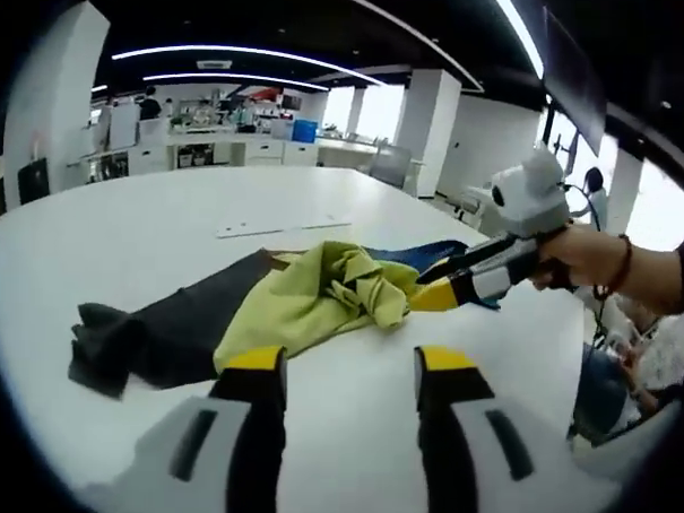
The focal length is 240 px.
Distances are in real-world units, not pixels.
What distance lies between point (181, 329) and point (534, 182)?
36.3 centimetres

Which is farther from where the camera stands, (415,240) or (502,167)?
(502,167)

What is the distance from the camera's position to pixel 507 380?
21.7 cm

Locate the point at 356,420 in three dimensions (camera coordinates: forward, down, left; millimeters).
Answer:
(172, 144, -12)

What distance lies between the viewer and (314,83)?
5674mm

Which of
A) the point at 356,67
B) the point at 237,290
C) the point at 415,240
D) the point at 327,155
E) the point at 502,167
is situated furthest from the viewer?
the point at 356,67

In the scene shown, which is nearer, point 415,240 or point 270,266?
point 270,266

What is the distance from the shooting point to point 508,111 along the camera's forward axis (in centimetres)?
337.8

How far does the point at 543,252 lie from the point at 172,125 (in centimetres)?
575.4

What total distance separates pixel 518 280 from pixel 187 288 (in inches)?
14.28

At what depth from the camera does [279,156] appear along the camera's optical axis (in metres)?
2.20

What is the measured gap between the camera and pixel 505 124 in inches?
138.57

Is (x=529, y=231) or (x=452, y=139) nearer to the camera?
(x=529, y=231)

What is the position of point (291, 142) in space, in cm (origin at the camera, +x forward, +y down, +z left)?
(219.9, -114.9, 52.4)

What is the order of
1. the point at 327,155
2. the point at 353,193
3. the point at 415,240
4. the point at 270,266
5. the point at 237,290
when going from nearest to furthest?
the point at 237,290
the point at 270,266
the point at 415,240
the point at 353,193
the point at 327,155

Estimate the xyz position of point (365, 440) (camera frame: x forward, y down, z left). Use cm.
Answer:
(15.6, 15.5, -1.8)

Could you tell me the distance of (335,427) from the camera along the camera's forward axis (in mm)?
164

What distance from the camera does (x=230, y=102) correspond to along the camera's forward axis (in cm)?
448.8

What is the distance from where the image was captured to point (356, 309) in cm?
27.8

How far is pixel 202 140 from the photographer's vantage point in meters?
1.78

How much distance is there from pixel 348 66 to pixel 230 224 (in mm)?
5929

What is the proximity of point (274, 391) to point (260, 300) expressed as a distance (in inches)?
6.84

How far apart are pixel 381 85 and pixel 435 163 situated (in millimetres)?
2813
